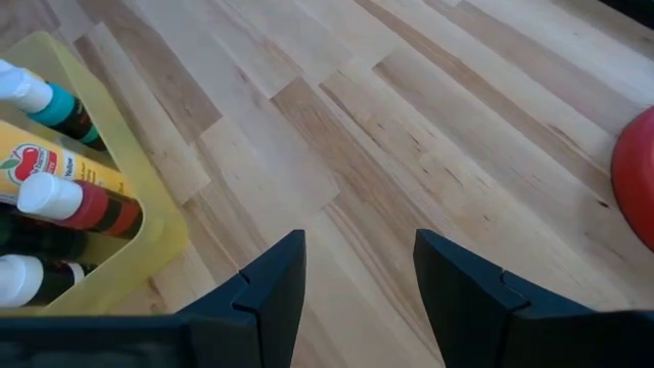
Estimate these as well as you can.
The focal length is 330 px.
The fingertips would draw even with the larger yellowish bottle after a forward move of 10.9 centimetres.
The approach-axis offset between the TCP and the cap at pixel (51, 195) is 9.1 centimetres.
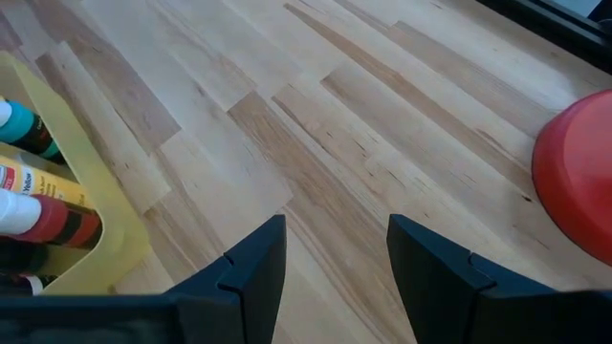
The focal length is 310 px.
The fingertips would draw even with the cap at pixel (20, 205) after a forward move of 8.5 centimetres.
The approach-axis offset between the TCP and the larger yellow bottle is 11.2 centimetres.
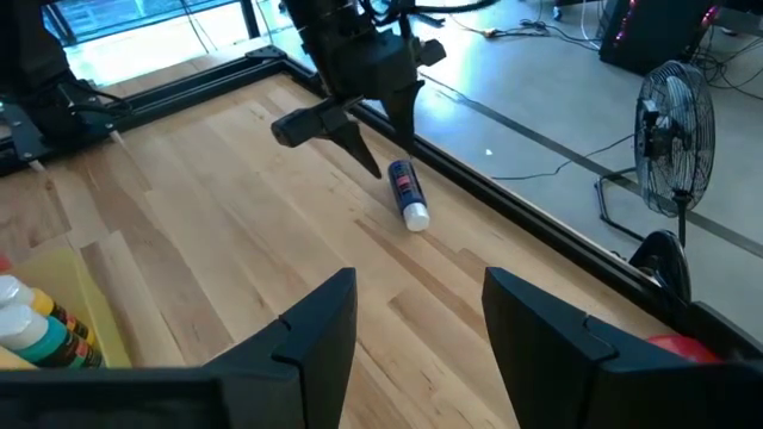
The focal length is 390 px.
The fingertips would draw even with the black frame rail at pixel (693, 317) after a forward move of 18.2 centimetres.
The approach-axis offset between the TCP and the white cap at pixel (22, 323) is 13.0 centimetres.
